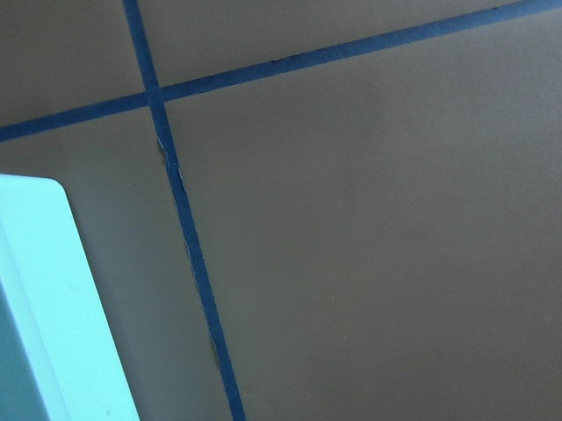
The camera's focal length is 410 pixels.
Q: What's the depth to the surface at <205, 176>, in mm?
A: 293 millimeters
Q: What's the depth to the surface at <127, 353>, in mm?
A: 306 millimeters
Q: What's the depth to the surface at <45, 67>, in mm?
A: 282 millimeters
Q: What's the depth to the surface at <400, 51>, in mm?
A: 286 millimeters
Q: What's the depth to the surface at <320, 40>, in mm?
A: 284 millimeters
